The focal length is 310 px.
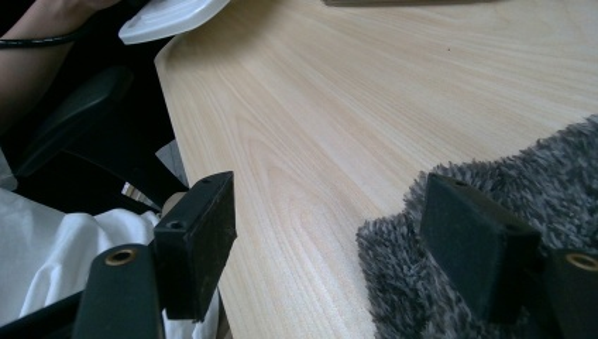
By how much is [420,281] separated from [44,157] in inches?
20.81

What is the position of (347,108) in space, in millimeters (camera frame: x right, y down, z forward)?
(34, -42, 212)

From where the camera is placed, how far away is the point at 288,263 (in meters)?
0.171

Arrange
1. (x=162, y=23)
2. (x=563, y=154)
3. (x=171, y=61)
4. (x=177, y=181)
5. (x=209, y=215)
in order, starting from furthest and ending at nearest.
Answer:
(x=177, y=181) > (x=171, y=61) > (x=162, y=23) > (x=563, y=154) > (x=209, y=215)

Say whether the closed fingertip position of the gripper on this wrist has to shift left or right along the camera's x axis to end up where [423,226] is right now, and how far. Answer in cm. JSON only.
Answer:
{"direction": "right", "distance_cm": 3.0}

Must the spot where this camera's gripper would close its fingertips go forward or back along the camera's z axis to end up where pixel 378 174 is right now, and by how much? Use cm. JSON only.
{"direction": "forward", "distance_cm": 5.8}

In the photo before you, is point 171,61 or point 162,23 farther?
point 171,61

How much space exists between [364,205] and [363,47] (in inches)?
5.35

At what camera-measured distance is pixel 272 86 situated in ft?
0.912

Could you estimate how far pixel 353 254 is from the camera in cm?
15.4

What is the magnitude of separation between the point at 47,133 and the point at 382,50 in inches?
17.50

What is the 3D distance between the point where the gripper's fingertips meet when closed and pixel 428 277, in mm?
51

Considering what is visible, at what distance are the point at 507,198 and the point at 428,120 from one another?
0.076 metres

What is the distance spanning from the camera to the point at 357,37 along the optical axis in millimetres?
249

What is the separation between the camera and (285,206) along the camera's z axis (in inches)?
7.66

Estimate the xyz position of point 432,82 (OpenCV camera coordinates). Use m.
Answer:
(0.081, -0.052, 0.185)

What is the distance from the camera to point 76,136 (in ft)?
1.355

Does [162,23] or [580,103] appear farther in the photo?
[162,23]

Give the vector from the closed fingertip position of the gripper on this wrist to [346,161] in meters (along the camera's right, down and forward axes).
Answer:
(0.020, -0.011, 0.075)

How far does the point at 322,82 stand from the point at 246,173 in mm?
93

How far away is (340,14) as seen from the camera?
0.281 metres

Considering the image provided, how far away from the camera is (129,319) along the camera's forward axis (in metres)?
0.049

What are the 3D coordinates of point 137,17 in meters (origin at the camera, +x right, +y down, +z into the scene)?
(-0.229, -0.215, 0.432)

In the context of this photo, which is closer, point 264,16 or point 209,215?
point 209,215

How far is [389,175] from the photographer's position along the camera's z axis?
0.166m

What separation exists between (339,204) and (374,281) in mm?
58

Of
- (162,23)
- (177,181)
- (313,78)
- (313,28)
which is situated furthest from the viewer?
(177,181)
